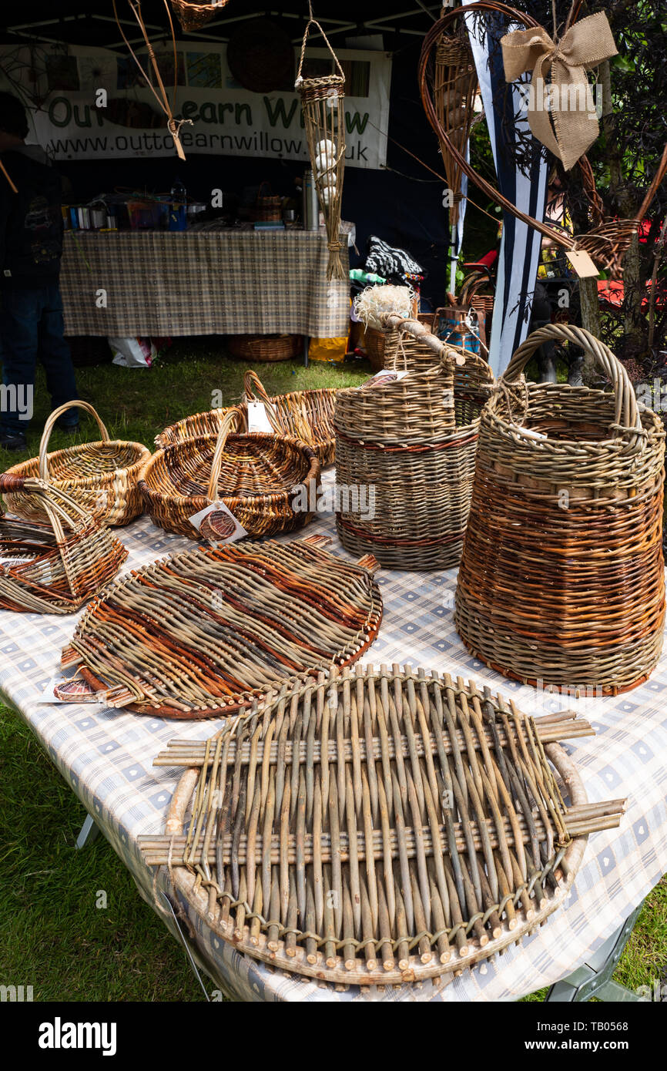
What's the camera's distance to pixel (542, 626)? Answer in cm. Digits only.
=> 124.5
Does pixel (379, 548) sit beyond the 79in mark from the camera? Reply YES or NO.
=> NO
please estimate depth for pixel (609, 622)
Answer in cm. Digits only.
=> 123.5
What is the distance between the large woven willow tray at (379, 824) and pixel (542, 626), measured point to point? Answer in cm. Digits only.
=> 33.7
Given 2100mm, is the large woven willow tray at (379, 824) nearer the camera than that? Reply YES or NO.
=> YES
